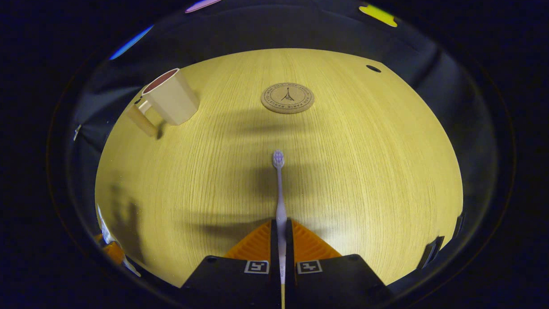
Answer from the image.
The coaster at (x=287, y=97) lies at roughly twenty-two centimetres from the camera.
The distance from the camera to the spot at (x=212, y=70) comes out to thirty-one centimetres.
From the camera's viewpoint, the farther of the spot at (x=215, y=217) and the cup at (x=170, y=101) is the cup at (x=170, y=101).
